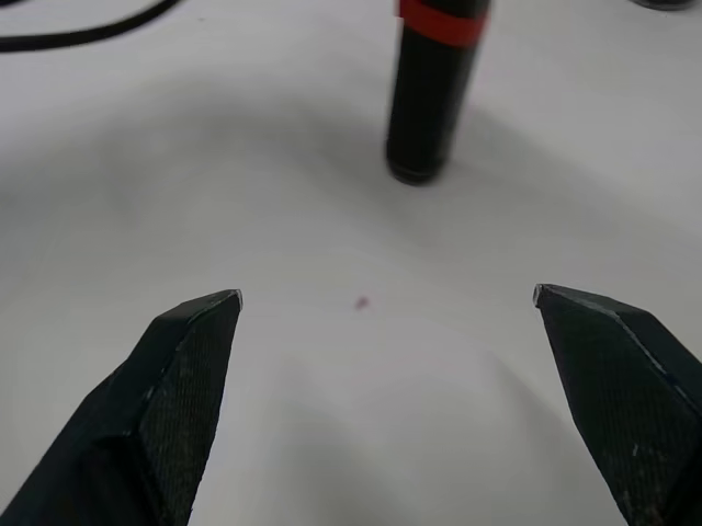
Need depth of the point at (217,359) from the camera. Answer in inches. 3.4 inches.
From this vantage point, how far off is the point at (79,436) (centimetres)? 5.6 centimetres.
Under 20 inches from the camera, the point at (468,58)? Yes.
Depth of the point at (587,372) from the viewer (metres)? 0.080 metres.
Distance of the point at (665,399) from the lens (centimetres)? 6.1 centimetres.
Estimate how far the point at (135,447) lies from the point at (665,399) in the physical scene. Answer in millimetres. 74 millimetres.
